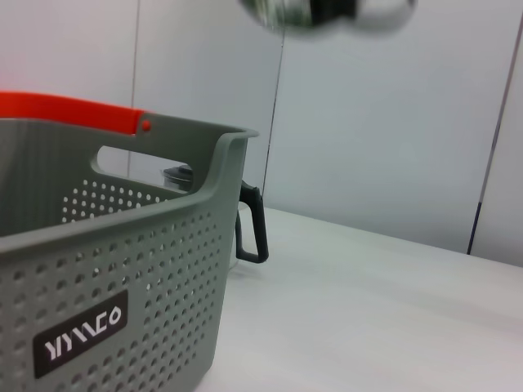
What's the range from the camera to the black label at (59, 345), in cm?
22.4cm
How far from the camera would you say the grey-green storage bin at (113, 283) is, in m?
0.248m
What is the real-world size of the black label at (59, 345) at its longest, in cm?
5.5cm
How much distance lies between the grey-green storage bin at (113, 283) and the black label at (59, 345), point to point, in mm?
37mm
